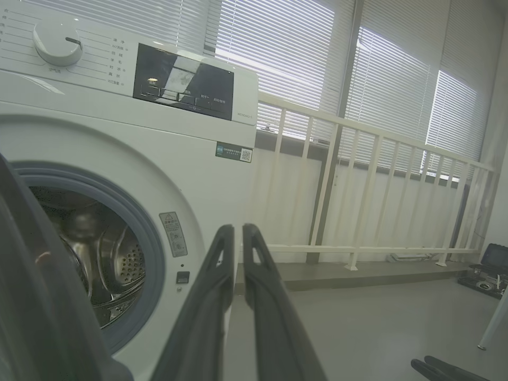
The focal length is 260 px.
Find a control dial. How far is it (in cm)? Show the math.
Pixel: (56, 35)
Edge pixels: (57, 20), (57, 65)
Size in the image = 65 - 20 = 45 px
Physical size ≈ 5.6 cm
Depth = focal length · physical size / size in the image = 260 · 5.6 / 45 = 32.4 cm
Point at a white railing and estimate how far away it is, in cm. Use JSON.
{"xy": [406, 226], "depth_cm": 179.8}
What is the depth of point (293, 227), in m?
1.532
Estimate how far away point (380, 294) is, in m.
1.461
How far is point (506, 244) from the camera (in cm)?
187.1
